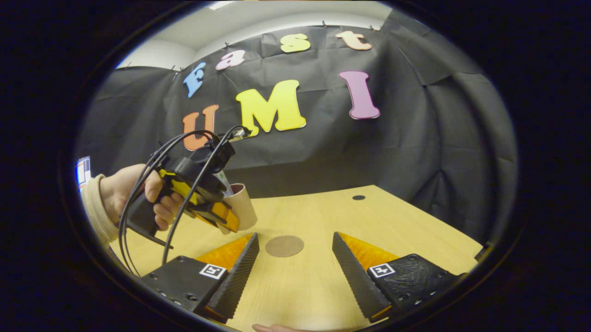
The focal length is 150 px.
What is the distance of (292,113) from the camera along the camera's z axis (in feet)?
2.119

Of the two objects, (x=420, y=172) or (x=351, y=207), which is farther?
(x=420, y=172)

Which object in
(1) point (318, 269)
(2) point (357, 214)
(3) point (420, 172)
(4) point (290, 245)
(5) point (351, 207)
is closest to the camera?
(1) point (318, 269)

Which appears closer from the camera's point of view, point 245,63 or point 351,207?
point 351,207

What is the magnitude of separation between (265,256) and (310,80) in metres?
0.804

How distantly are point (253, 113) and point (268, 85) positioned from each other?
19.4cm

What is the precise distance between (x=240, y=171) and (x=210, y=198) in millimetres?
544

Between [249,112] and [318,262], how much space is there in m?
0.763

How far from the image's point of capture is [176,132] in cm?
75.7

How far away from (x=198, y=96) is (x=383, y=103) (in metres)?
1.118

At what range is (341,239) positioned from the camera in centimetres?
12.1

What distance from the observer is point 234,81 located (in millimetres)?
687

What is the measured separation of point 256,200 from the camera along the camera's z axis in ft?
2.116

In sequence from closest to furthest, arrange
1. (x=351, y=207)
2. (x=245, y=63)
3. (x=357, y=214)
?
(x=357, y=214) < (x=351, y=207) < (x=245, y=63)

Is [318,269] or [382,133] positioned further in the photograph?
[382,133]

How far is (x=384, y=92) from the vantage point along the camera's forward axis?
1.710ft

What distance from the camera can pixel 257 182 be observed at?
0.705 m

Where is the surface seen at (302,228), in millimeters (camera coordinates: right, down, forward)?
(15, 181, 369)

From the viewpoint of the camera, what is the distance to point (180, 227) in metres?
0.353

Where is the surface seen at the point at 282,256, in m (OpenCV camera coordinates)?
(-0.030, 0.205, 0.259)

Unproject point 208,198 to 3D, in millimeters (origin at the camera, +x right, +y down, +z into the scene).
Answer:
(-129, 48, 186)

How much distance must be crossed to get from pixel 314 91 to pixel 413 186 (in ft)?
2.330

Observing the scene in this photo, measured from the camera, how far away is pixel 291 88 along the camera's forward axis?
632 millimetres
